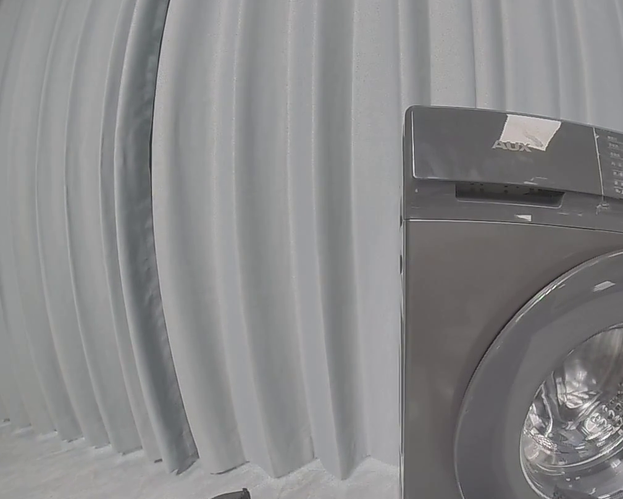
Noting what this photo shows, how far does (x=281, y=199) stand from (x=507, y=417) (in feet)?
2.382

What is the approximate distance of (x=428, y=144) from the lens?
0.320 meters

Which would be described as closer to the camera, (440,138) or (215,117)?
(440,138)

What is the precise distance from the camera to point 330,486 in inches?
30.79

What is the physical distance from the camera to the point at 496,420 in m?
0.281

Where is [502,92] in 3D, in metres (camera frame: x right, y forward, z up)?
(0.453, 0.719, 0.432)

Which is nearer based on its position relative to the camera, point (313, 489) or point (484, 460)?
point (484, 460)

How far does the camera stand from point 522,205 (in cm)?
29.8

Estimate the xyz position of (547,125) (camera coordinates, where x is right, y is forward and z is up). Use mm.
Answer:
(244, 292, 152)

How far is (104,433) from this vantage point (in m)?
1.055

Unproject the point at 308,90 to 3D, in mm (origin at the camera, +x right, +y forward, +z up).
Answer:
(-20, 769, 379)

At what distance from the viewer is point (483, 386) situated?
0.284m

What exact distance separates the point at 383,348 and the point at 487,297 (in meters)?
0.538

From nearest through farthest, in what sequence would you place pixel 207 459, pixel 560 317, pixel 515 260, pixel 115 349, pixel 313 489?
1. pixel 560 317
2. pixel 515 260
3. pixel 313 489
4. pixel 207 459
5. pixel 115 349

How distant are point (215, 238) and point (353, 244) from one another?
1.220 ft

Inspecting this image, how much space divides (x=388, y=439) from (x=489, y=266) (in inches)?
28.91

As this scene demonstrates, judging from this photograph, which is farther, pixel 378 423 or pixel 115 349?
pixel 115 349

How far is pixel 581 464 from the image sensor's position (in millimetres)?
325

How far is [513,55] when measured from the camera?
0.746 metres

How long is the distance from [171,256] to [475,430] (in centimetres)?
81.4

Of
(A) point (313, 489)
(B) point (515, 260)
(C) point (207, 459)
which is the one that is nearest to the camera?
(B) point (515, 260)

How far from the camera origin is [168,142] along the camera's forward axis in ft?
2.810

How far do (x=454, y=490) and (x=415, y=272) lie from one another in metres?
0.303
